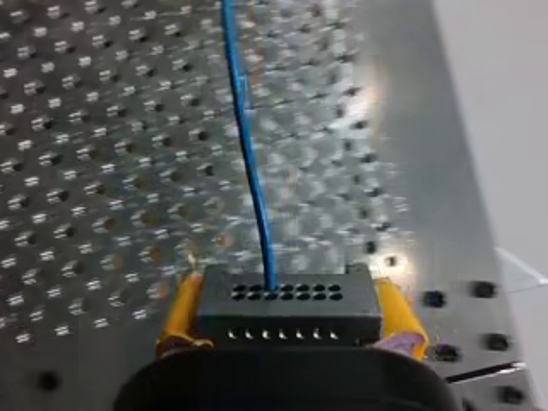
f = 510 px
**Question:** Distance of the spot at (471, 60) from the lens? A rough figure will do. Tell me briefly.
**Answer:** Depth: 323 millimetres.

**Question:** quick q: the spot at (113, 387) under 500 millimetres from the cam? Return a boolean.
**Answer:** true

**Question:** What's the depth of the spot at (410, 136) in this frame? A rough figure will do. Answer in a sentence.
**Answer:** The spot at (410, 136) sits about 298 millimetres away.

